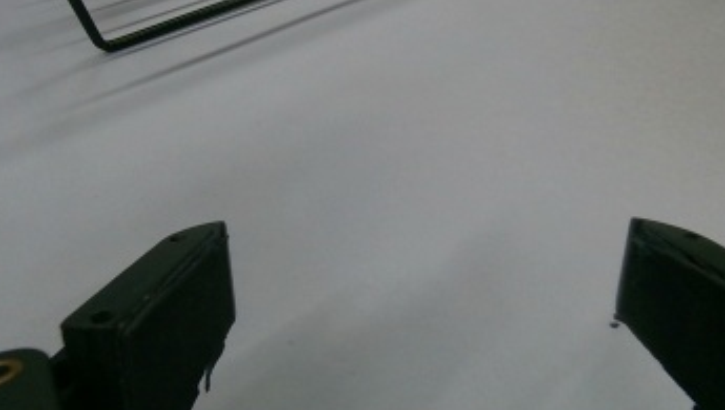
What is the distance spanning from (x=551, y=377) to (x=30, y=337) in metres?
0.14

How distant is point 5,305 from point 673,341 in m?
0.17

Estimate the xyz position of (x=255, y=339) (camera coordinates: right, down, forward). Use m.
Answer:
(-0.030, 0.038, 0.129)

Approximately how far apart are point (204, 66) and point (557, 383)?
0.580 feet

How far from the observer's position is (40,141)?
0.17 metres

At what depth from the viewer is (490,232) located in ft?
0.50

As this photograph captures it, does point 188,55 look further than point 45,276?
Yes

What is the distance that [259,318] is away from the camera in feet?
0.43

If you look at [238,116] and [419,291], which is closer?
[419,291]

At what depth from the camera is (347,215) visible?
0.505 feet

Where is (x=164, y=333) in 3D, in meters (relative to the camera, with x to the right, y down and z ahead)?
(-0.029, 0.019, 0.068)

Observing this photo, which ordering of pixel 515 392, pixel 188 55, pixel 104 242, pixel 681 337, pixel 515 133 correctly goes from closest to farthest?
1. pixel 681 337
2. pixel 515 392
3. pixel 104 242
4. pixel 515 133
5. pixel 188 55

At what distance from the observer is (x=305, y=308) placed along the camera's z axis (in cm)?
13.5

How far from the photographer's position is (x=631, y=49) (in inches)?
8.36

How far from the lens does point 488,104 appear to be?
0.19 meters

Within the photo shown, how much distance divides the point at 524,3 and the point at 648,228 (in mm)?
188

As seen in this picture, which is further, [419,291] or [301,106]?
[301,106]

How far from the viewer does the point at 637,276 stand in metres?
0.08

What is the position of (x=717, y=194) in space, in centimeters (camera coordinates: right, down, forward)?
(13.2, -0.4, 16.3)

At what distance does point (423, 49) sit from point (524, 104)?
0.05 m

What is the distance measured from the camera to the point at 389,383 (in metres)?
0.12

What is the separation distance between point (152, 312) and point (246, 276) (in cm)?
7.5

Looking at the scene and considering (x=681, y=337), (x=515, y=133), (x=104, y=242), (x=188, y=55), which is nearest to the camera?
(x=681, y=337)
